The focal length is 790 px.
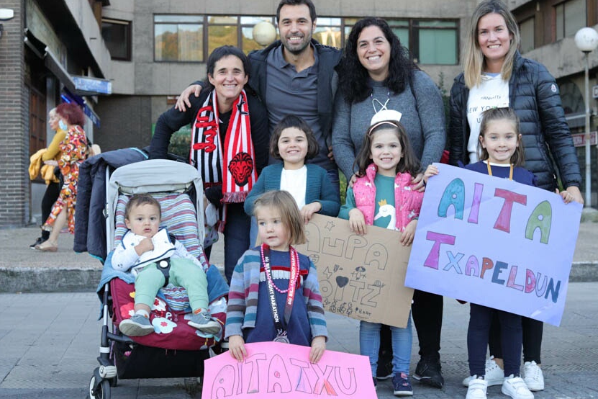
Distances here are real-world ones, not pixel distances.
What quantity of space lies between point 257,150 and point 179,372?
1571 mm

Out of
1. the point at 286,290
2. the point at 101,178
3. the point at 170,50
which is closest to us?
the point at 286,290

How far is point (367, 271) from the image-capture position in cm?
450

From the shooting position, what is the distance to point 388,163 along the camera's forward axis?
4.47 meters

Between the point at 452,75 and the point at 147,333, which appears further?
the point at 452,75

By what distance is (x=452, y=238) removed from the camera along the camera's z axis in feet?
14.4

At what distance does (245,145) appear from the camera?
497 cm

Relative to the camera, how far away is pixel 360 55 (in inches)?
190

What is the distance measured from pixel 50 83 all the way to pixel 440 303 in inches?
739

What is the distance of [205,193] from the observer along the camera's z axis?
511 centimetres

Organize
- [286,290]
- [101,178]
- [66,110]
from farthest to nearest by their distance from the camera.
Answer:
1. [66,110]
2. [101,178]
3. [286,290]

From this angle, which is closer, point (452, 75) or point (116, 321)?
point (116, 321)

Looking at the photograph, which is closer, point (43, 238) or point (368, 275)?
point (368, 275)

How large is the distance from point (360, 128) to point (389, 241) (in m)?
0.78

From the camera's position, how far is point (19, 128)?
1636cm

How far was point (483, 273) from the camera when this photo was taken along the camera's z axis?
437 centimetres

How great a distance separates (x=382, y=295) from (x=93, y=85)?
2168 centimetres

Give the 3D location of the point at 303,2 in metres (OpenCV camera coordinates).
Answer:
(0.03, -1.23, 4.98)

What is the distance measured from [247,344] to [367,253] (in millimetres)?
1007

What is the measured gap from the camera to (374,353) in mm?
4542

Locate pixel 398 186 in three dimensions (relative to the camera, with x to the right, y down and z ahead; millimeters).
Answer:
(569, -76, 4521)

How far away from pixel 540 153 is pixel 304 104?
1.48m

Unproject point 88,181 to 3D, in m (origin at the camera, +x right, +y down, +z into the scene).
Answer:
(-1.31, -0.11, 4.94)
